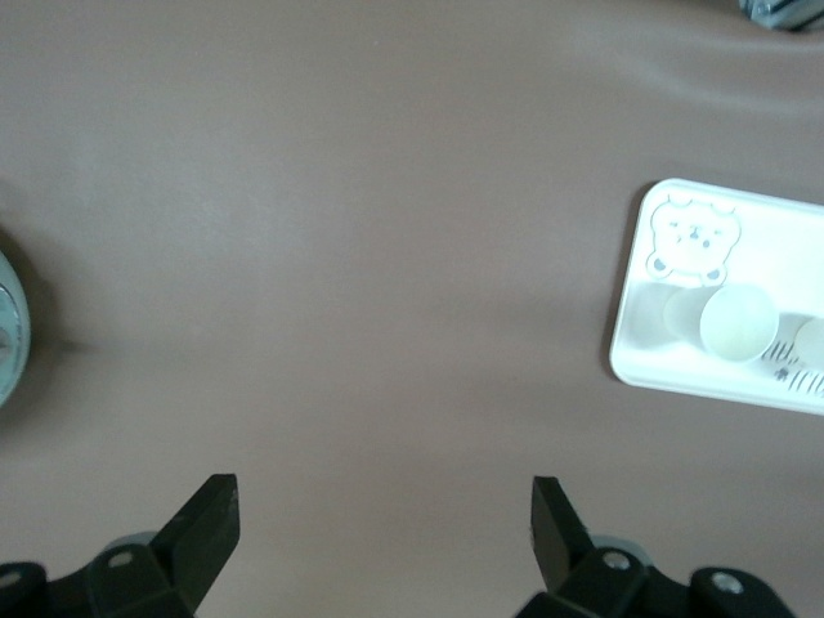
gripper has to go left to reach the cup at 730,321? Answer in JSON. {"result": false}
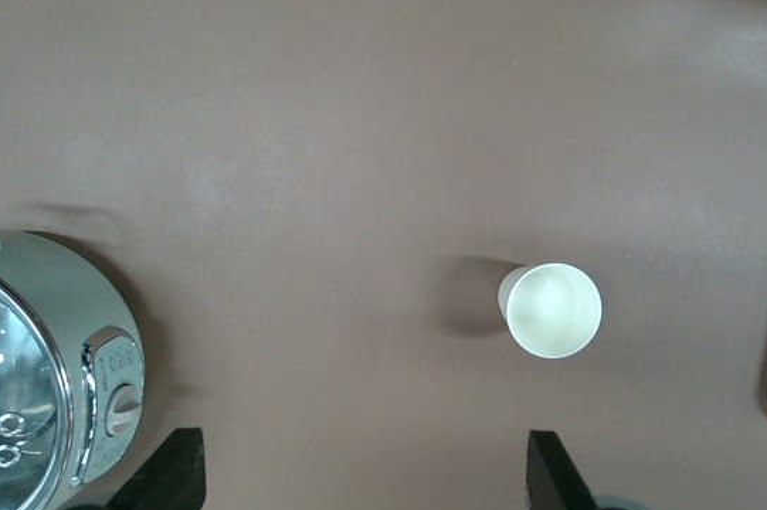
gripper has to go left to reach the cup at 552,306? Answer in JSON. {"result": false}
